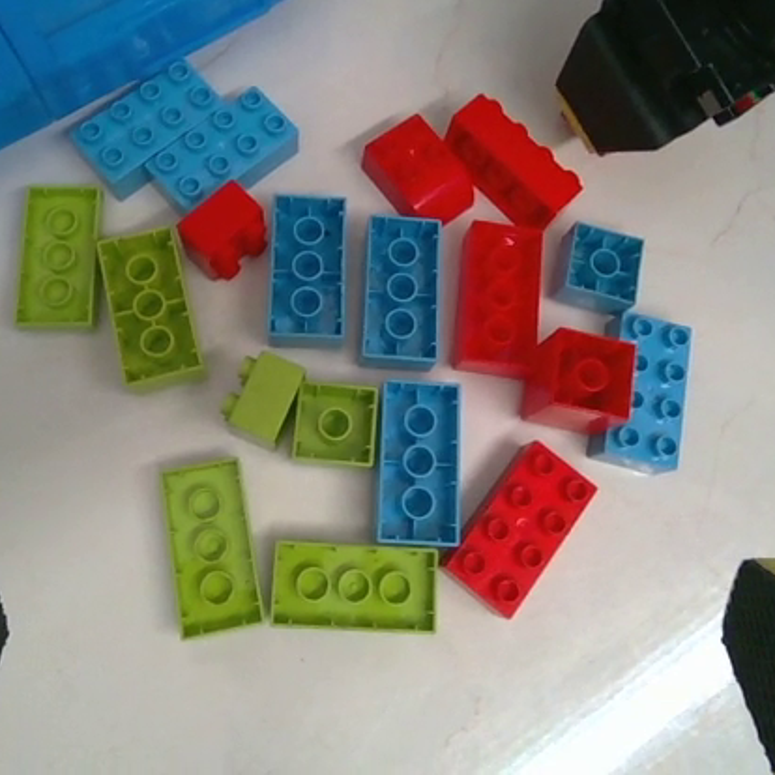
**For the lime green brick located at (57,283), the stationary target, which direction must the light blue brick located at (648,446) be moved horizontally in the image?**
left

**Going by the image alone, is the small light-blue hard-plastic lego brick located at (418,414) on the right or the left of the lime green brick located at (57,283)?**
right

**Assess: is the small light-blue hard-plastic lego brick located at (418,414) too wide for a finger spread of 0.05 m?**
no

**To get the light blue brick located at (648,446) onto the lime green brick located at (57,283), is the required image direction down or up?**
up

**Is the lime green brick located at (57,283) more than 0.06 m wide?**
no

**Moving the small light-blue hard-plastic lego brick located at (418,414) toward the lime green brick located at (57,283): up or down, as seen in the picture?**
up

